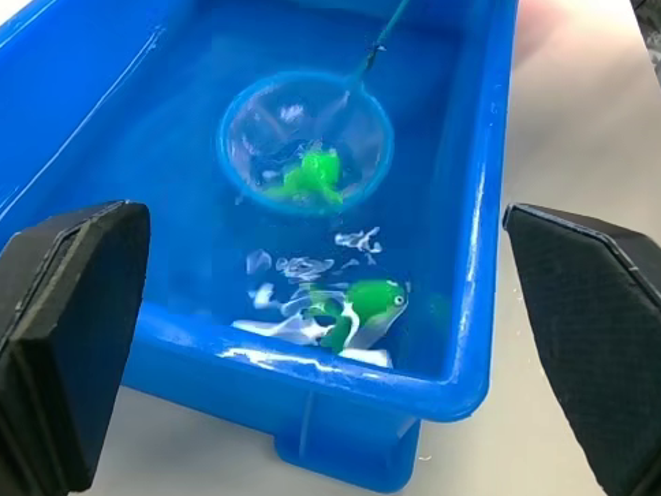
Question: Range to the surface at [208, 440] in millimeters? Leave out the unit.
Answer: 199

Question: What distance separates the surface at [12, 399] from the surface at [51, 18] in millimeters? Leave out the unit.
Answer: 214

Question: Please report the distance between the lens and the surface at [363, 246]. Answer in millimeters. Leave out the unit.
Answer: 236

